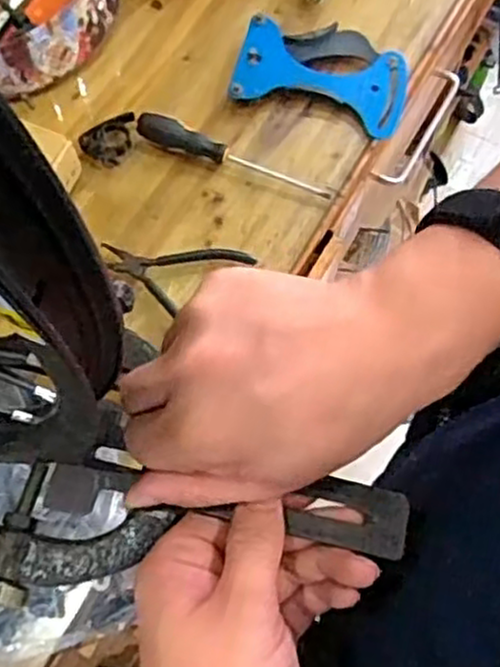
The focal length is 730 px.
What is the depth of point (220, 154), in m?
0.77
